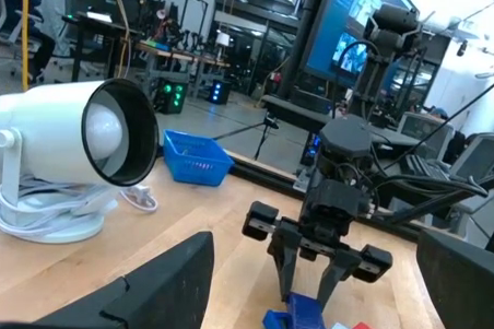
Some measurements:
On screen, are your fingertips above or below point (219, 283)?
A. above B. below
A. above
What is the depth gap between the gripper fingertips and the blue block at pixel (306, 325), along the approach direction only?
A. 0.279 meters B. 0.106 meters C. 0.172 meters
C. 0.172 meters
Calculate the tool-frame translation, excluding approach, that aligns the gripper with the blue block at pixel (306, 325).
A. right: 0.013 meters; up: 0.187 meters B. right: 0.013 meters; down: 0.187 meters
B. right: 0.013 meters; down: 0.187 meters
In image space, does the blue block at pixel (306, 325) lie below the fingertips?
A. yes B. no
A. yes
